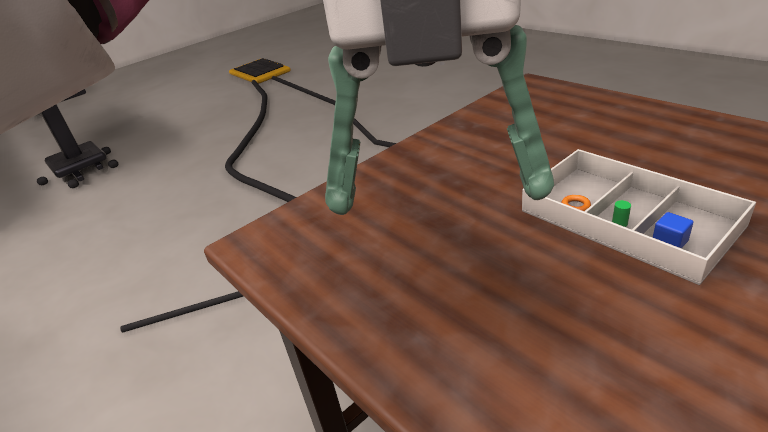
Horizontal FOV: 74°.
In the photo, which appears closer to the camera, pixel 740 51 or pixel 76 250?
pixel 76 250

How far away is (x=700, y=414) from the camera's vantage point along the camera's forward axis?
41.6 cm

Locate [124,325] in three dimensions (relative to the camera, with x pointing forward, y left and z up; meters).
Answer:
(1.697, 0.867, -0.366)

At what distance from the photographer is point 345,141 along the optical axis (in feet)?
0.918

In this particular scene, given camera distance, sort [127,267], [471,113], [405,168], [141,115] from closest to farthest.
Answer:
[405,168] < [471,113] < [127,267] < [141,115]

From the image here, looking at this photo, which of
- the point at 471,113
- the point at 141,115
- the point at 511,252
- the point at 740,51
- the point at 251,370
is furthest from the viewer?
the point at 141,115

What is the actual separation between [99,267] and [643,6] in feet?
10.833

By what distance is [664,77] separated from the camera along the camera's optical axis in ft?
9.149

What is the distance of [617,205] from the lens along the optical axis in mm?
604

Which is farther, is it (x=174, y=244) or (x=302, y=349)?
(x=174, y=244)

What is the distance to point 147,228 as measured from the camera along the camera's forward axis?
2.210 metres

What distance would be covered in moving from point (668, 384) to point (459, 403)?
0.595 feet

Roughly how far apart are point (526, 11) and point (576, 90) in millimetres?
3137

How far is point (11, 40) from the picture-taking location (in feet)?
0.443

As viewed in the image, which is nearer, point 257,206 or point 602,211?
point 602,211

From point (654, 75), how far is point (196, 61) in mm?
3420

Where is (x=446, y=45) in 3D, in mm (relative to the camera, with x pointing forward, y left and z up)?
(212, -26, 71)

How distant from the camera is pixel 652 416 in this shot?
42.0cm

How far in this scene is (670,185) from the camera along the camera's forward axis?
0.636 m

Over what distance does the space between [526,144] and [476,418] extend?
0.269 metres

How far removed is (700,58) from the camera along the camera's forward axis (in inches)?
115.63

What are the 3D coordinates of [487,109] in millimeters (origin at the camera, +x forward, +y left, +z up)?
(943, -192, 198)

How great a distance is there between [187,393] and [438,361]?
1203 millimetres
